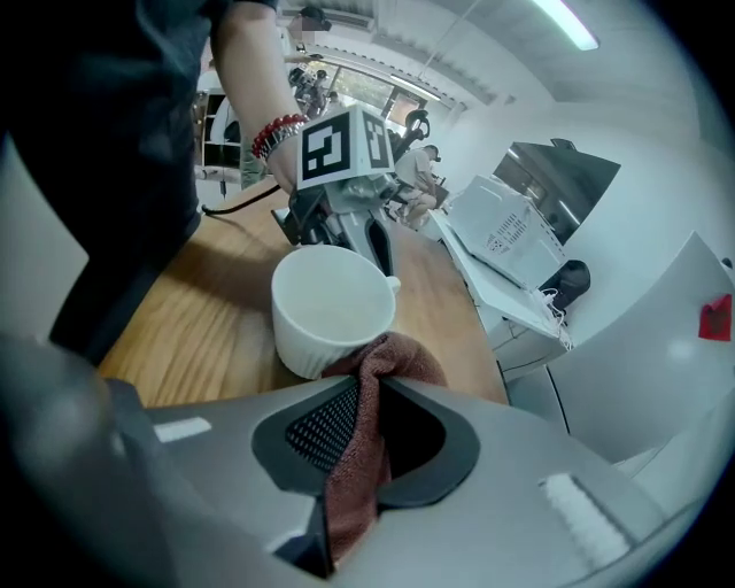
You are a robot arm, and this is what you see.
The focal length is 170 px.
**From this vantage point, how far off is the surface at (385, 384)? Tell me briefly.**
The camera is 9.3 centimetres from the surface at (385, 384).

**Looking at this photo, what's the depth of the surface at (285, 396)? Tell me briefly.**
Around 6.6 centimetres.

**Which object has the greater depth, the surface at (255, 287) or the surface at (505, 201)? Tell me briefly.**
The surface at (505, 201) lies farther out.

